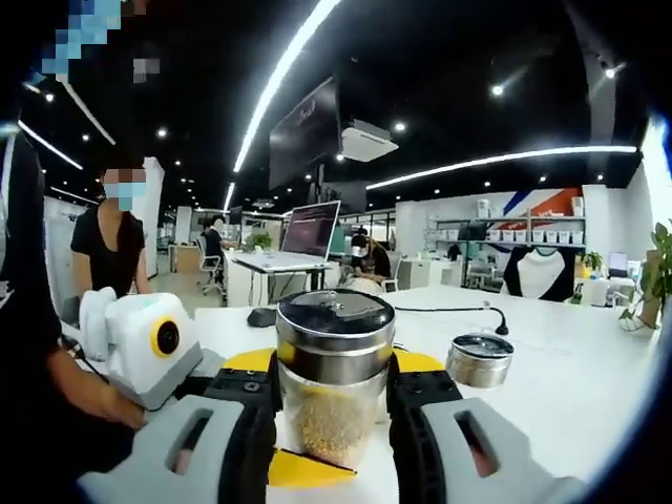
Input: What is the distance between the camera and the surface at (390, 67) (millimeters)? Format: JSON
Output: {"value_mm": 1861}
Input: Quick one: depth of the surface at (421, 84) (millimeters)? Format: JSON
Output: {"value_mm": 2046}
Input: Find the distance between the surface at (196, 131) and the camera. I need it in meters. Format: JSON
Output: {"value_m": 3.083}
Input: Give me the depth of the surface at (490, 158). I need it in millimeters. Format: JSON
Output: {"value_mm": 2792}
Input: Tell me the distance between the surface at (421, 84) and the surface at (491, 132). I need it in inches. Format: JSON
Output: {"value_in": 63.0}
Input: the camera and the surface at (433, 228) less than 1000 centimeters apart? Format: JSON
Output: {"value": true}
